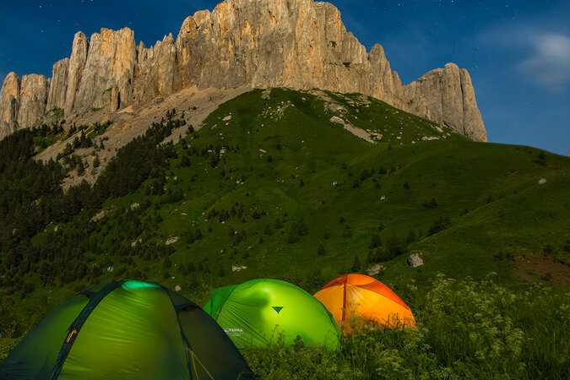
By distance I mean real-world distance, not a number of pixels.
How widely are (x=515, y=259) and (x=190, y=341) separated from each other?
29.7 metres

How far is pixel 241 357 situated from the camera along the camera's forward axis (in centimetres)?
957

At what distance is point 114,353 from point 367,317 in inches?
390

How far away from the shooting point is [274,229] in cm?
6575

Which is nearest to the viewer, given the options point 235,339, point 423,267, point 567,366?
point 567,366

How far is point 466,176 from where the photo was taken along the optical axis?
186 feet

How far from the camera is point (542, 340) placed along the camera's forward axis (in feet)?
28.2

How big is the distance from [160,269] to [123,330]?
60.3 m

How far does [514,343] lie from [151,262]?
67.8m

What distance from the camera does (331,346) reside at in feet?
40.2

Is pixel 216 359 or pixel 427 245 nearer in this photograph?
pixel 216 359

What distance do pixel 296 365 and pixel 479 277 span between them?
80.1 ft

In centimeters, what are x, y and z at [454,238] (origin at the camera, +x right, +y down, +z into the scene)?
(1366, 394, 3629)

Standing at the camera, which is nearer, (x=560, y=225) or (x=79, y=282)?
(x=560, y=225)

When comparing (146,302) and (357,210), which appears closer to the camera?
(146,302)

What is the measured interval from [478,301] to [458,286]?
4.34 metres

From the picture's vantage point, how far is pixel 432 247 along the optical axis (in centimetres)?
3570

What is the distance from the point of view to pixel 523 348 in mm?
8115

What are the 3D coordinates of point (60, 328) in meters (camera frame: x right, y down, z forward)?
(-5.37, 3.32, 8.57)

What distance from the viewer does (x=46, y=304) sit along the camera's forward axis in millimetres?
66095

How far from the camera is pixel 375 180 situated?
64993 mm

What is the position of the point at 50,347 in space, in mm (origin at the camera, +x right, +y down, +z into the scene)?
(-5501, 3681, 8392)

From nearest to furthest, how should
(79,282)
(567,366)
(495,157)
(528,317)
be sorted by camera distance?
(567,366) < (528,317) < (495,157) < (79,282)
